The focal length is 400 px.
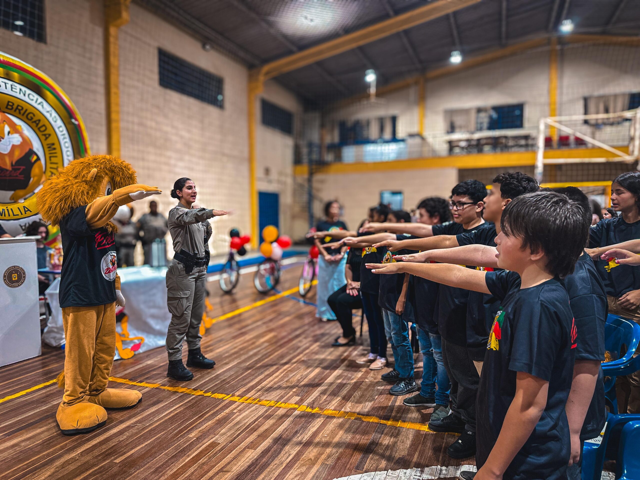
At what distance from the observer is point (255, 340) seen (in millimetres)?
4430

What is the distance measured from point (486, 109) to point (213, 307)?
44.1 feet

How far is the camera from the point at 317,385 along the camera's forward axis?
328 cm

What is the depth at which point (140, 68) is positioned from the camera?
903 cm

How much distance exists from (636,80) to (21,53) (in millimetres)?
16869

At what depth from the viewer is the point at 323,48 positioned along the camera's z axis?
11680 millimetres

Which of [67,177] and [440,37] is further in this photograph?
[440,37]

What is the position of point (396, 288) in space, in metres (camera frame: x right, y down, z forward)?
(0.59, 0.37, 3.08)

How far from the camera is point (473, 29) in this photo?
12508mm

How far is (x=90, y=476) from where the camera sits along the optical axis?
209cm

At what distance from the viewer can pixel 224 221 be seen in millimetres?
11695

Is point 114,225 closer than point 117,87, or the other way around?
point 114,225

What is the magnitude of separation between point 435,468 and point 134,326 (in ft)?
10.6

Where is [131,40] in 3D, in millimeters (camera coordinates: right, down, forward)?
(-4163, -4417, 8789)

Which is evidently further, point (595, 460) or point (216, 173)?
point (216, 173)

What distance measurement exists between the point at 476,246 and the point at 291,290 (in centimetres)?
584

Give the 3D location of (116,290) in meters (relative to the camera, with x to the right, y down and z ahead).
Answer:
(-1.47, 0.36, 2.87)

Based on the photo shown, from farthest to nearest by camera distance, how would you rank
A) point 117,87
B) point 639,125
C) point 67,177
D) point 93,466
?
1. point 639,125
2. point 117,87
3. point 67,177
4. point 93,466

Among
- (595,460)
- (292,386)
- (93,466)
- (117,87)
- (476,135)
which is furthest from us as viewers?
(476,135)

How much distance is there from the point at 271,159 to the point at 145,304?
11088 millimetres

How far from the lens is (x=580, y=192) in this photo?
252 cm

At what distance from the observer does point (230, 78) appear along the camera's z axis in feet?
40.0

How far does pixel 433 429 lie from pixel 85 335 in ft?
7.70
